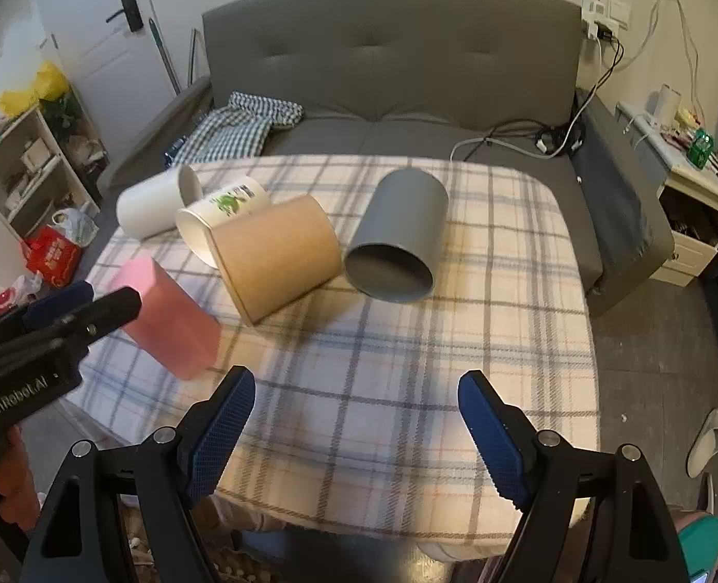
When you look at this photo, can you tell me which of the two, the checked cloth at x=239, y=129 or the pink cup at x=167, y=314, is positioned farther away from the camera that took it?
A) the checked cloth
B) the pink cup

A

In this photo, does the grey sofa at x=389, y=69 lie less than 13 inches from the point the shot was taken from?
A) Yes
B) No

B

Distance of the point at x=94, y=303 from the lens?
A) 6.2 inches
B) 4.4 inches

B

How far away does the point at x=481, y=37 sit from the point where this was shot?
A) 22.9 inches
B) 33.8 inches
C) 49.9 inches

A

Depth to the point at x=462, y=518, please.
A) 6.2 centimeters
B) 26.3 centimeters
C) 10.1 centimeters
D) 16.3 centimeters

D

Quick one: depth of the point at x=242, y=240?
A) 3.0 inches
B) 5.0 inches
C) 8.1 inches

C

